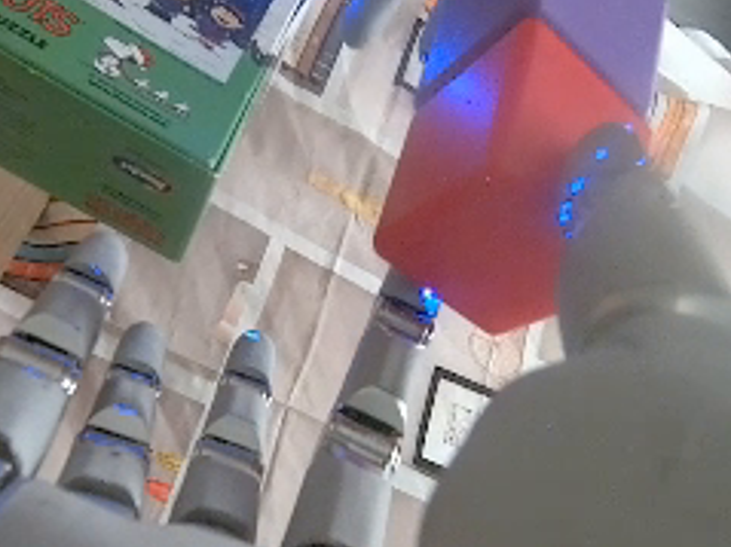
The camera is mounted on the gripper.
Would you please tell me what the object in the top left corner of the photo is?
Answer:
It is a puzzle box with a cartoon dog on it.
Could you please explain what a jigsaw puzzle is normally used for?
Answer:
It is normally used for fun, by fitting its pieces together to make a picture.
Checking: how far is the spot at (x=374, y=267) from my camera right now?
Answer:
0.707 meters
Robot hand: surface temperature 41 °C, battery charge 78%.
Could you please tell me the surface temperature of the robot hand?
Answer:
41 °C
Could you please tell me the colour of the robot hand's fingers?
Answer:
The robot hand's fingers are grey.
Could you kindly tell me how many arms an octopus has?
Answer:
An octopus has eight arms.
